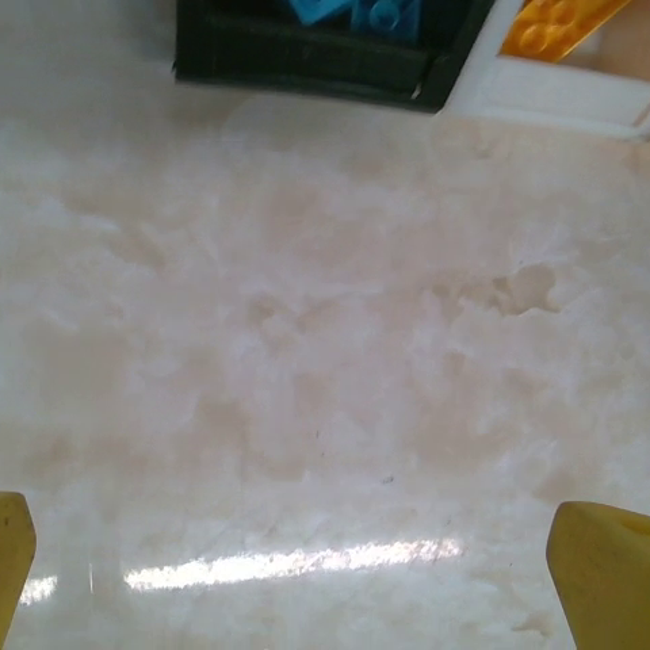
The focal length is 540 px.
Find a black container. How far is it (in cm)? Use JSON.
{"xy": [232, 41], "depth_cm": 20.7}
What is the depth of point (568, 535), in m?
0.089
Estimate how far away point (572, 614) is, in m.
0.088
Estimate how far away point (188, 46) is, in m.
0.206
